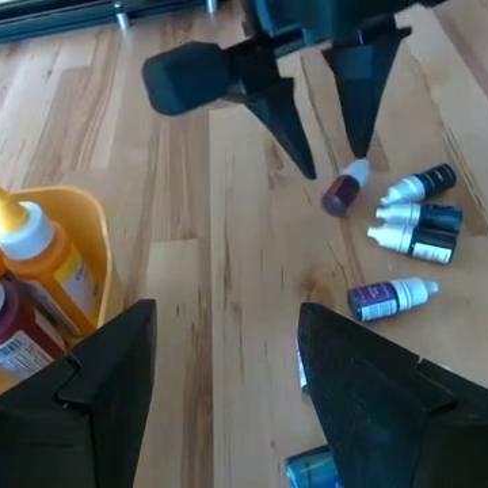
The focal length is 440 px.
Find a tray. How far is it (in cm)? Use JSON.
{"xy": [91, 231], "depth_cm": 25.1}
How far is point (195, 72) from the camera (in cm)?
22.8
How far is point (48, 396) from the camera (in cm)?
6.0
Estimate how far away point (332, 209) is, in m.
0.30
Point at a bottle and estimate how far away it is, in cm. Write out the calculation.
Location: (392, 296)
Edge pixels: (350, 307), (439, 285)
Size in the image = √((439 − 350)² + (307 − 285)²) = 92 px
Physical size ≈ 5.1 cm
Distance from the camera = focal length × physical size / size in the image = 440 × 5.1 / 92 = 24.4 cm
